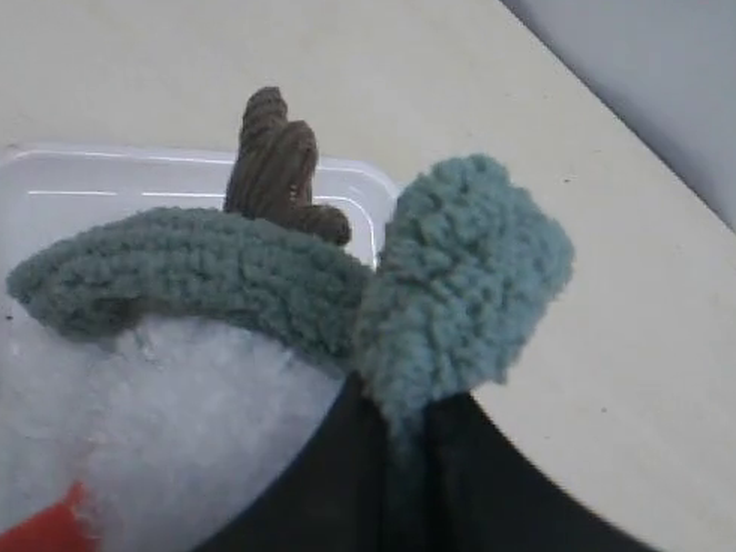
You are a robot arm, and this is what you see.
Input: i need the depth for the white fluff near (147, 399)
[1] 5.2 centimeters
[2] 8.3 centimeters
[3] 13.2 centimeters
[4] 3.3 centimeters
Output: [3] 13.2 centimeters
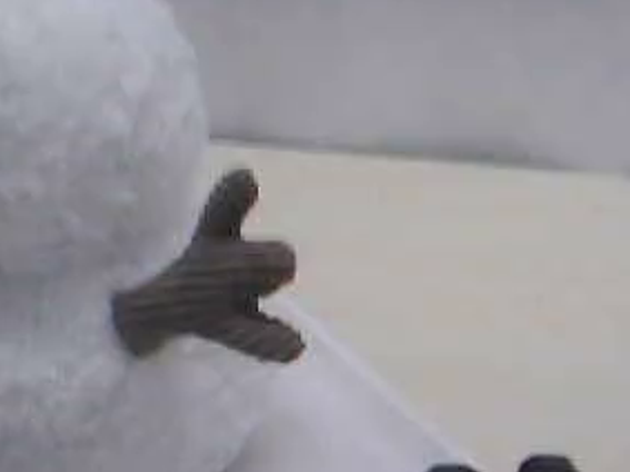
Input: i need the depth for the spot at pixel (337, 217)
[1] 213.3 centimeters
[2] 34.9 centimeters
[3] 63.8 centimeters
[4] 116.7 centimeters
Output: [3] 63.8 centimeters
